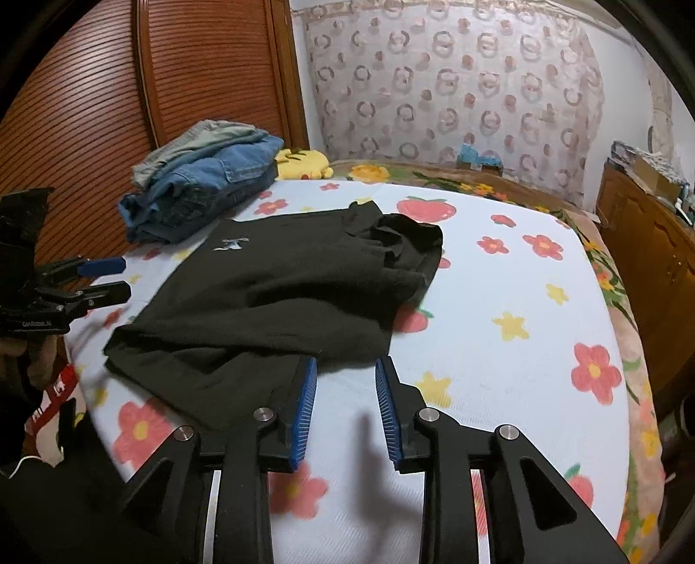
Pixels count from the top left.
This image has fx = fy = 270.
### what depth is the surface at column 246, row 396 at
Maybe 159 millimeters.

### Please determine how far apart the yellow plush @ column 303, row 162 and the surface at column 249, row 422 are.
Close to 1220 millimeters.

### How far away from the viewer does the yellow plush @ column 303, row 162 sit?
1107 millimeters.

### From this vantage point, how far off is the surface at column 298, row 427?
Maybe 76 millimeters.

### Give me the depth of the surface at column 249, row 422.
About 73 millimeters.

